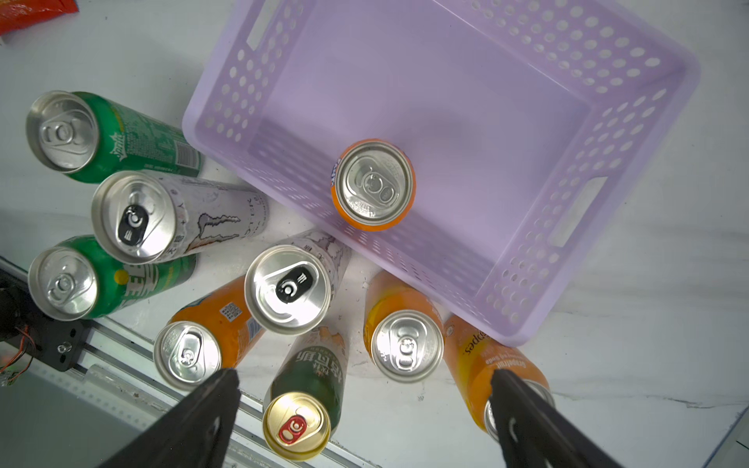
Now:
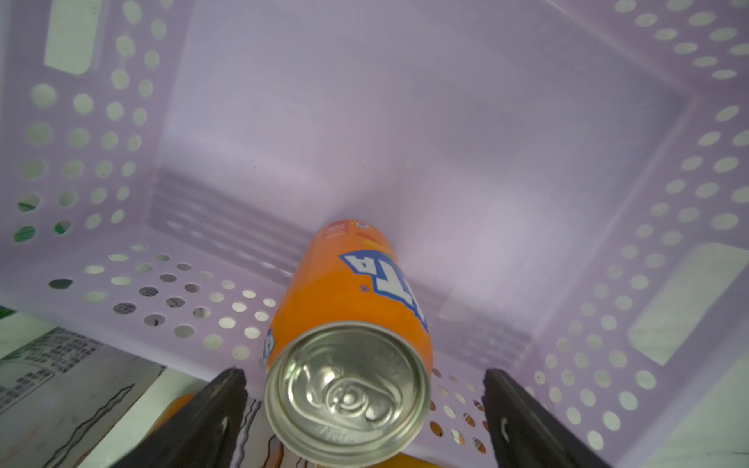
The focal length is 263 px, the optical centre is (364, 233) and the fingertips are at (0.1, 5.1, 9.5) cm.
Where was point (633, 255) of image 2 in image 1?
[556, 196]
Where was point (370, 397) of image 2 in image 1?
[383, 184]
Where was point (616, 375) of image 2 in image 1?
[539, 263]
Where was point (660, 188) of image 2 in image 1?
[572, 158]
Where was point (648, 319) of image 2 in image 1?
[558, 227]
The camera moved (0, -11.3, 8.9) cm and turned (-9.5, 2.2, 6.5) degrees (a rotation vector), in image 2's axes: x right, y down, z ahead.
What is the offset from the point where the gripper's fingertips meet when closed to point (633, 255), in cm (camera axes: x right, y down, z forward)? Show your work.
Same point in image 1: (556, 196)
Lens distortion: small
Without the rotation = (556, 196) rotated by (9.5, -2.2, -6.5) degrees = (541, 130)
Disparity in y = 130 - 255 = -125 px
Pixels from centre = 130 - 233 = -103 px
Depth = (focal length * move down - pixels from centre * move ahead) / disparity = (263 * (-11.3) - (-103) * 8.9) / (-125) = (-2971.9 - (-916.7)) / (-125) = -2055.2 / (-125) = 16.4 cm
Right of the camera: about 16.9 cm
Down from the camera: about 1.2 cm
Offset = (right, down, depth) - fingertips = (16.9, 1.2, 16.4) - (0.1, 5.1, 9.5) = (16.8, -3.9, 6.9) cm
Between the fingers? no
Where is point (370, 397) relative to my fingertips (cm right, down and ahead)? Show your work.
Same point in image 1: (383, 184)
Lens distortion: small
Without the rotation = (383, 184) rotated by (9.5, -2.2, -6.5) degrees = (365, 136)
Disparity in y = 136 - 397 = -261 px
Pixels from centre = 136 - 233 = -97 px
Depth = (focal length * move down - pixels from centre * move ahead) / disparity = (263 * (-11.3) - (-97) * 8.9) / (-261) = (-2971.9 - (-863.3)) / (-261) = -2108.6 / (-261) = 8.1 cm
Right of the camera: about 0.2 cm
Down from the camera: about 4.7 cm
Offset = (right, down, depth) - fingertips = (0.2, 4.7, 8.1) - (0.1, 5.1, 9.5) = (0.1, -0.4, -1.4) cm
Between the fingers? yes
